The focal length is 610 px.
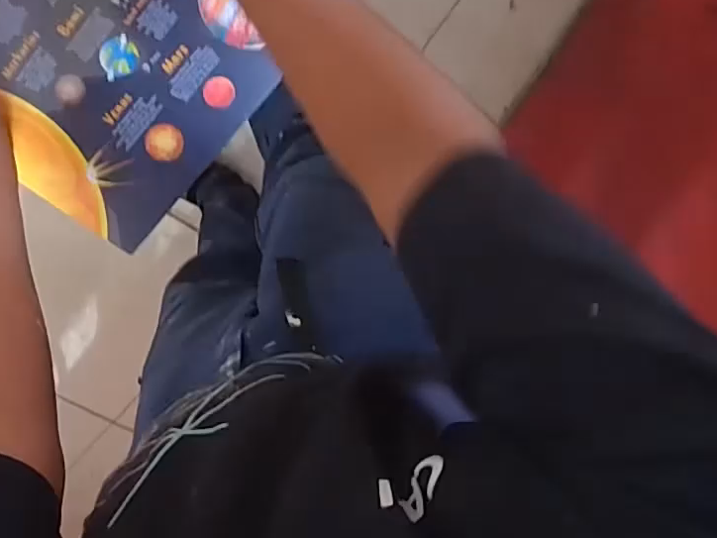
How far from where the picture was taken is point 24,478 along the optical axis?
10.49 inches

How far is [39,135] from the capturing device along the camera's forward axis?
44.5 centimetres

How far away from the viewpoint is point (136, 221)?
509 mm

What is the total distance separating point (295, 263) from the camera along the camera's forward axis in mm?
628

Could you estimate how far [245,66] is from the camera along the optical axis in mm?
476

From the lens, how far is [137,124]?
0.470m

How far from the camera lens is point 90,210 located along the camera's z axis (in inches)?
19.38

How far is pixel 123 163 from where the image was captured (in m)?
0.489
